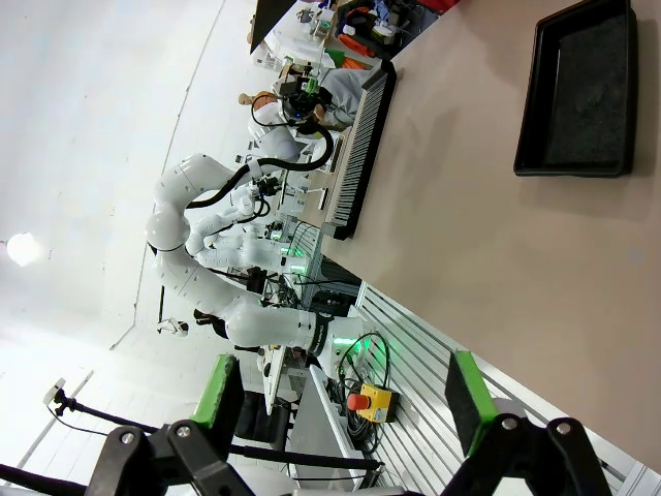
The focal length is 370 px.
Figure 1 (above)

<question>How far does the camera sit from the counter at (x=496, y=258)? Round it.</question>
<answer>The counter at (x=496, y=258) appears at a camera distance of 0.4 meters.</answer>
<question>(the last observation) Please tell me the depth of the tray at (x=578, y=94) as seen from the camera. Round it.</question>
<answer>As far as I can tell, the tray at (x=578, y=94) is 0.3 meters from the camera.</answer>
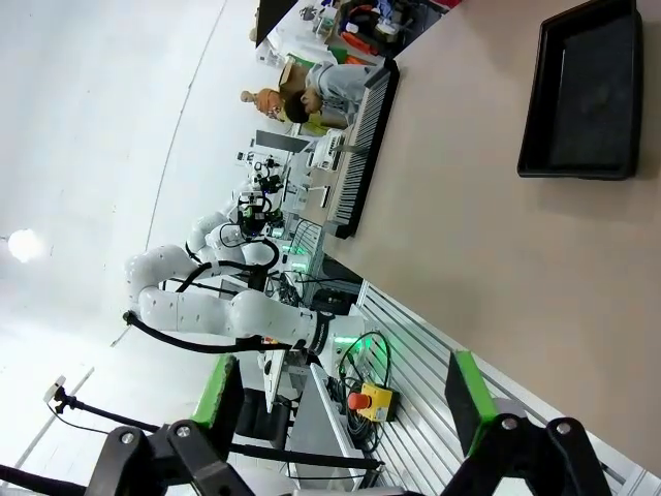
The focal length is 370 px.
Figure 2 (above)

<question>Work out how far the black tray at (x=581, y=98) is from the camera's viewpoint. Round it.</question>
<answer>Looking through the camera, the black tray at (x=581, y=98) is about 0.3 meters away.</answer>
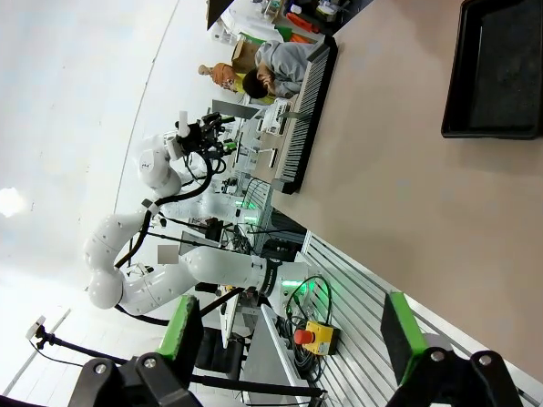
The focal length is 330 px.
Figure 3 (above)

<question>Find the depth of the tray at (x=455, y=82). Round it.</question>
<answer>The z-distance from the camera to the tray at (x=455, y=82) is 0.3 meters.</answer>
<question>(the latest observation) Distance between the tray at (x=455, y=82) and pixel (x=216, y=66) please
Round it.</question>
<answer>The straight-line distance between the tray at (x=455, y=82) and pixel (x=216, y=66) is 4.7 meters.</answer>
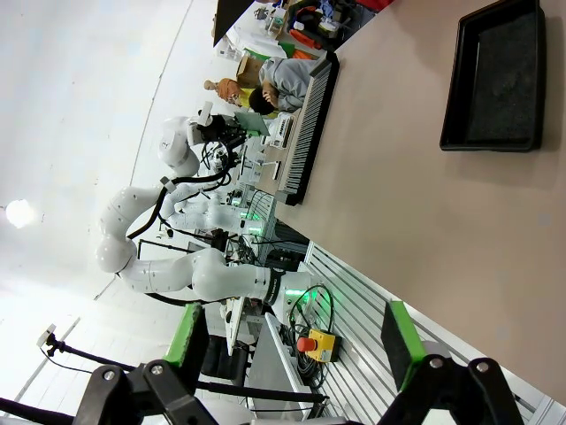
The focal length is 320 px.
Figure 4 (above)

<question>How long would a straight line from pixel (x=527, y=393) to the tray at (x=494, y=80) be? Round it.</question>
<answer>The estimated distance from the tray at (x=494, y=80) to pixel (x=527, y=393) is 0.3 meters.</answer>
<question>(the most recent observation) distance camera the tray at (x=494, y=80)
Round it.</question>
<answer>The distance between the lens and the tray at (x=494, y=80) is 0.3 meters.</answer>
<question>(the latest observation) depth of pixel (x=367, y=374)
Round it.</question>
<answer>Seen from the camera, pixel (x=367, y=374) lies at a depth of 0.6 meters.</answer>
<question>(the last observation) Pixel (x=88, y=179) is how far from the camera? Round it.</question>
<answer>As far as I can tell, pixel (x=88, y=179) is 4.5 meters from the camera.</answer>
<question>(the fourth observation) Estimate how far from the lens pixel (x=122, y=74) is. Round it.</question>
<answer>The camera's distance to pixel (x=122, y=74) comes out to 4.3 meters.</answer>
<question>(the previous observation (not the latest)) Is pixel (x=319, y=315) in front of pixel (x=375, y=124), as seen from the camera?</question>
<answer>no</answer>
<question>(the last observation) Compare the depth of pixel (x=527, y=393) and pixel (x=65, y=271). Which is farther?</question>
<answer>Looking at pixel (x=527, y=393) and pixel (x=65, y=271), the one further back is pixel (x=65, y=271).</answer>
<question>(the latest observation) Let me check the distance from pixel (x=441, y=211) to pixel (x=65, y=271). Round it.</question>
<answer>The direct distance between pixel (x=441, y=211) and pixel (x=65, y=271) works out to 5.8 meters.</answer>
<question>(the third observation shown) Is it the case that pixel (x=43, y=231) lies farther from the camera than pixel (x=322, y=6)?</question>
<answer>yes</answer>
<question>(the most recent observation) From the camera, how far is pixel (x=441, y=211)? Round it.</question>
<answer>Pixel (x=441, y=211) is at a depth of 0.4 meters.</answer>
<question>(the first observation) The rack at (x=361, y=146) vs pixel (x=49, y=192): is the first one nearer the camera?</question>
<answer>yes</answer>
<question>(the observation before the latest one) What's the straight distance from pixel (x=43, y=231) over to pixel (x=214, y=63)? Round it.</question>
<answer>Between pixel (x=43, y=231) and pixel (x=214, y=63), the distance is 4.0 meters.</answer>
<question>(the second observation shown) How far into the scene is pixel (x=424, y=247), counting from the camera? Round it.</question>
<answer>In camera coordinates, pixel (x=424, y=247) has a depth of 0.6 meters.</answer>
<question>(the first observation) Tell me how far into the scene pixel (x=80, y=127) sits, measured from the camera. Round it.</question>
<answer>Pixel (x=80, y=127) lies at roughly 4.1 meters from the camera.</answer>
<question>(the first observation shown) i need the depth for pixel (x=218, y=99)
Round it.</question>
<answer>In camera coordinates, pixel (x=218, y=99) has a depth of 4.6 meters.</answer>
